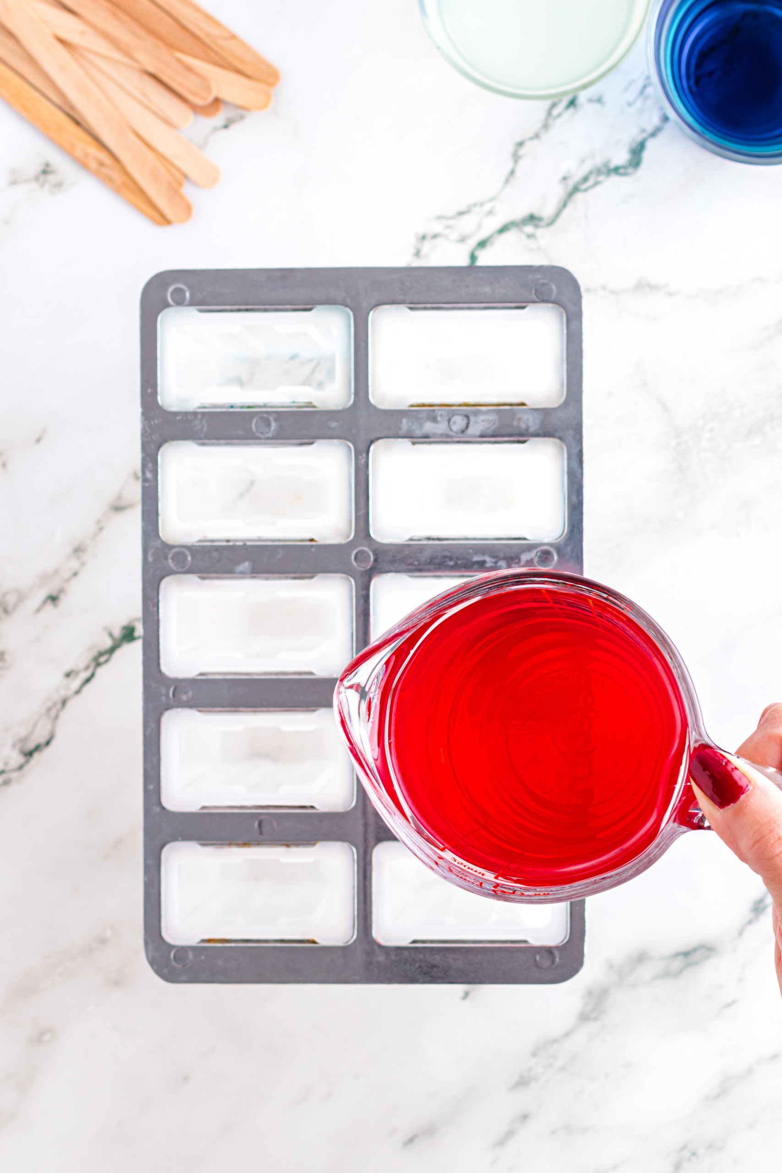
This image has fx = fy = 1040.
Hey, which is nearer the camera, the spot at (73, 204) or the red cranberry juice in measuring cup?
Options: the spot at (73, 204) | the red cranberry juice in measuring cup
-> the red cranberry juice in measuring cup
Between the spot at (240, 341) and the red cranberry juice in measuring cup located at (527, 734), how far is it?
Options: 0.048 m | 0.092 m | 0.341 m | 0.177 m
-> 0.177 m
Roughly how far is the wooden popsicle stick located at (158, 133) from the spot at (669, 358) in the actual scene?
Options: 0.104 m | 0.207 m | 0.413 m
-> 0.207 m
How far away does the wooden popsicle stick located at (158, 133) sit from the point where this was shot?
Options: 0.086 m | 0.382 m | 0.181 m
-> 0.382 m
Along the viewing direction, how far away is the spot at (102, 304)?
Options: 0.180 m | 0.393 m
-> 0.393 m
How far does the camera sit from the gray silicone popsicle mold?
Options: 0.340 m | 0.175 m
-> 0.340 m
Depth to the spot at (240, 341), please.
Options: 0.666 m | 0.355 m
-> 0.355 m
